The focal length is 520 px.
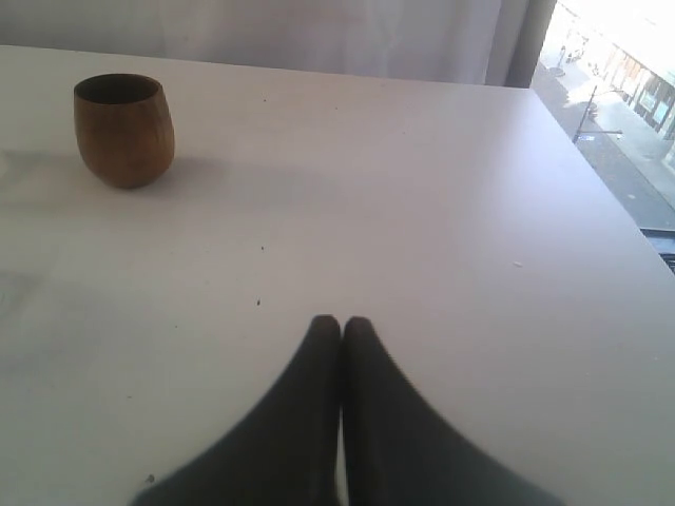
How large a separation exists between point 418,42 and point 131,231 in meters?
0.51

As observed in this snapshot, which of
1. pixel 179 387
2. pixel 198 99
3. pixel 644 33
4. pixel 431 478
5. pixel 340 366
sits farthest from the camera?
pixel 644 33

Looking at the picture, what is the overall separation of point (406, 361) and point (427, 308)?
0.165ft

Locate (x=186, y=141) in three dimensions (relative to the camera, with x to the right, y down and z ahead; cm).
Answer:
(-15.0, -8.8, 52.1)

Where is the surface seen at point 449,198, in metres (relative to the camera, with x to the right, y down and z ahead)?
(0.102, -0.028, 0.469)

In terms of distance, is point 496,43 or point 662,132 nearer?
point 496,43

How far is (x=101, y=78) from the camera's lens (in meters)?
0.43

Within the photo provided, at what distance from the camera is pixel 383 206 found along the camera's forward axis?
45.1 cm

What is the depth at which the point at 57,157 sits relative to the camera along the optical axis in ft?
1.57

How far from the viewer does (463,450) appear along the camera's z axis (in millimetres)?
69

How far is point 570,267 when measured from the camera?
0.40m

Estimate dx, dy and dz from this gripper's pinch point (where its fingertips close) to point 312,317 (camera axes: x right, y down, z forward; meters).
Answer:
(-0.017, 0.024, 0.218)

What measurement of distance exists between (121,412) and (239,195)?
0.711 feet

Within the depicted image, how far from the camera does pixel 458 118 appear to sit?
61.6 cm

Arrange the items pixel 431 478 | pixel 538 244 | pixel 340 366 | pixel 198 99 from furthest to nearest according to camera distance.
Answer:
1. pixel 198 99
2. pixel 538 244
3. pixel 340 366
4. pixel 431 478

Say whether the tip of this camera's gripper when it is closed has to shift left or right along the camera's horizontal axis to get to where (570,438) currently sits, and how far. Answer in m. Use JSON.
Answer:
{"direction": "right", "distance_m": 0.123}

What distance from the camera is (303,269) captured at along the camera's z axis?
1.233ft

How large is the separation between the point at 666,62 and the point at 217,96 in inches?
75.51

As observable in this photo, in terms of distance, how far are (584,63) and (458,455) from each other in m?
2.17

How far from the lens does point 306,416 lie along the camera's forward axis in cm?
7.6

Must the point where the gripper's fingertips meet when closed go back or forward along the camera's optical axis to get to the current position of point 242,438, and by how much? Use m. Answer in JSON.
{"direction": "back", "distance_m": 0.050}

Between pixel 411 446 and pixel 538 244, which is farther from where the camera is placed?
pixel 538 244

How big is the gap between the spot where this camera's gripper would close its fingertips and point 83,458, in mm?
197

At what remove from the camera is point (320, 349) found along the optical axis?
98 millimetres

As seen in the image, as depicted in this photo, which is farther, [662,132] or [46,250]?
[662,132]

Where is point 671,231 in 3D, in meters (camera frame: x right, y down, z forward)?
(1.054, 0.005, 1.652)

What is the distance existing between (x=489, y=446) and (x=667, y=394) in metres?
0.12
